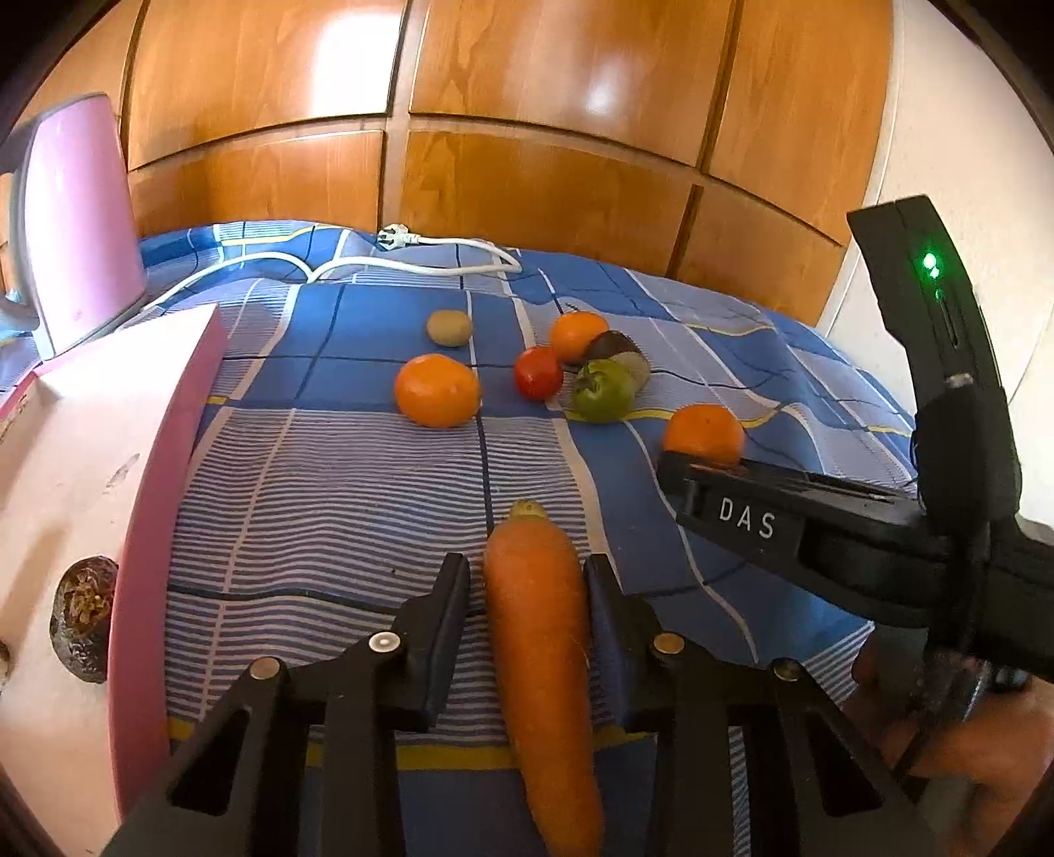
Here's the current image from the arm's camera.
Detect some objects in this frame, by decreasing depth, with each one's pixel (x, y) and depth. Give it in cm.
1. orange tangerine: [570, 336]; 23.9 cm
2. small beige potato: [446, 328]; 23.9 cm
3. red tomato: [538, 374]; 20.6 cm
4. green tomato: [603, 390]; 19.7 cm
5. orange tangerine: [433, 390]; 17.2 cm

